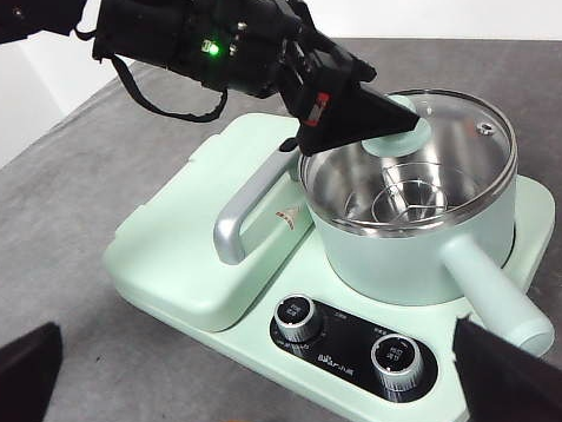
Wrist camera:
distance camera to the lid located at 424,155: 40.5 centimetres
the steamer located at 418,241 depth from viewpoint: 35.8 centimetres
closest to lens, pixel 425,310 or the bench located at 60,271: pixel 425,310
nearer of pixel 153,221 and pixel 357,10: pixel 153,221
camera depth of pixel 160,416: 46.6 centimetres
